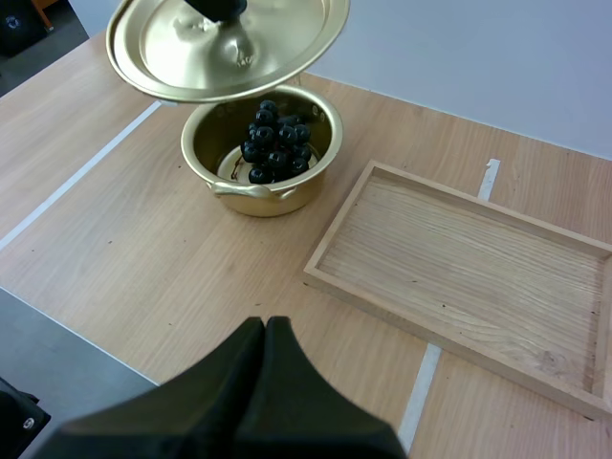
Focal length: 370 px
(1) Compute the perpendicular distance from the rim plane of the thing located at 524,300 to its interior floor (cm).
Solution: 1.6 centimeters
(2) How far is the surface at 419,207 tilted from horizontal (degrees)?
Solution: 1°
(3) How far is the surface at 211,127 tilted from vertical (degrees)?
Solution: 7°
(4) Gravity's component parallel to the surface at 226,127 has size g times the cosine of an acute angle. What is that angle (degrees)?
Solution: 13°
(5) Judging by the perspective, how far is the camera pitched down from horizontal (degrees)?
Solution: 56°
